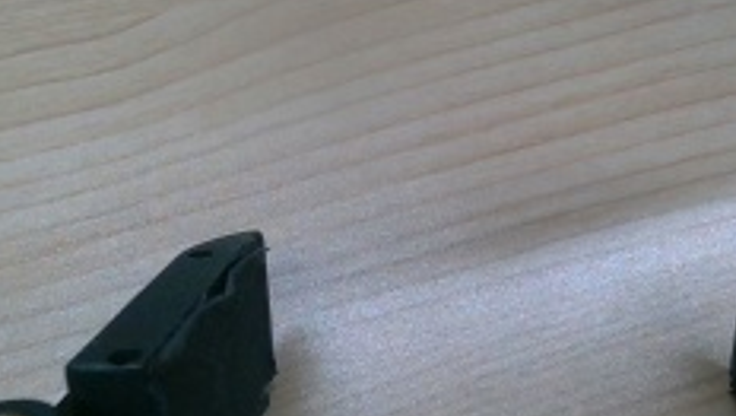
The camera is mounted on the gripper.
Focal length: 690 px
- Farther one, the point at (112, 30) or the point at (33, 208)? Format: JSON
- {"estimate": "point at (112, 30)"}
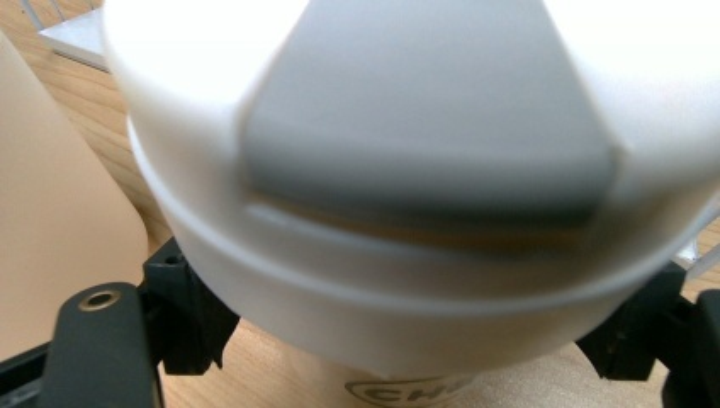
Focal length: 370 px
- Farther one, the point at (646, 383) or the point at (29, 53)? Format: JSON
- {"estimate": "point at (29, 53)"}
